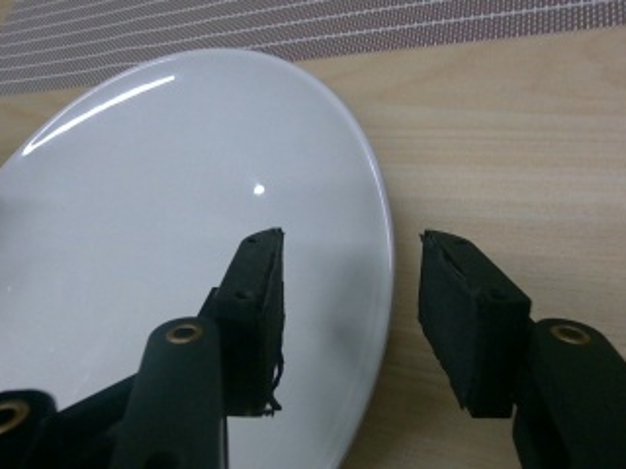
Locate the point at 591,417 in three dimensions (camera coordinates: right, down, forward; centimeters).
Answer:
(3.5, 2.3, 5.3)

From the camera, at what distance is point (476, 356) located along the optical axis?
0.074 meters

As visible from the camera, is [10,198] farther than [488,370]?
Yes

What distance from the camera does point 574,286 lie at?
121 mm

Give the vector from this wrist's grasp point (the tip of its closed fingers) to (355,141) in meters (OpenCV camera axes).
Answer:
(0.004, -0.038, 0.023)

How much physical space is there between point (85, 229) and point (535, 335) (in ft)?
0.630

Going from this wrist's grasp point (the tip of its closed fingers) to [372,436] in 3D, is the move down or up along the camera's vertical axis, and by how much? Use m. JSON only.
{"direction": "down", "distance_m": 0.050}

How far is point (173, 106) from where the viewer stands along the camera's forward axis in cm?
18.9

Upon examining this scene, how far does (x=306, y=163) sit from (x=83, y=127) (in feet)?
0.392

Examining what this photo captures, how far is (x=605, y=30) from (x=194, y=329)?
0.172 m

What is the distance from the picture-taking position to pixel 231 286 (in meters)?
0.077

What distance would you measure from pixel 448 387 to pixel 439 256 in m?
0.053

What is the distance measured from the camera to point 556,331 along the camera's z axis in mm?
70

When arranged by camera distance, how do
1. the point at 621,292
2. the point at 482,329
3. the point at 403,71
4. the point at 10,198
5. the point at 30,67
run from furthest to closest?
the point at 30,67
the point at 10,198
the point at 403,71
the point at 621,292
the point at 482,329

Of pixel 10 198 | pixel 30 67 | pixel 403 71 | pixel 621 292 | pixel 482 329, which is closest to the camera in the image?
pixel 482 329

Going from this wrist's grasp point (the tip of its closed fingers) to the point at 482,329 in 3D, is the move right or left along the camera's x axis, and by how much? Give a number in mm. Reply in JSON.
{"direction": "right", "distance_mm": 19}

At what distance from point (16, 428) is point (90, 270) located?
0.495 feet

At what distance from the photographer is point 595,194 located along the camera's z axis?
129 mm

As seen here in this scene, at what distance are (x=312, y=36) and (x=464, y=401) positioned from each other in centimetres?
17.9

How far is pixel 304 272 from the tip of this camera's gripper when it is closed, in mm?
28

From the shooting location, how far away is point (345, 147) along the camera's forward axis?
0.138 meters

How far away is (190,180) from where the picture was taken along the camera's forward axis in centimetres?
18.5

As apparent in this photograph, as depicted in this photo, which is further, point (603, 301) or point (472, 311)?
point (603, 301)

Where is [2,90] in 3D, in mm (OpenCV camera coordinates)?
(-214, -100, 293)

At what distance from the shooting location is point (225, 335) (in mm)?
72

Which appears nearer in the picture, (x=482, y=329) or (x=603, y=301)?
(x=482, y=329)

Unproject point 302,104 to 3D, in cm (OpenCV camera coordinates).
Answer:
(-0.4, -4.8, 15.8)
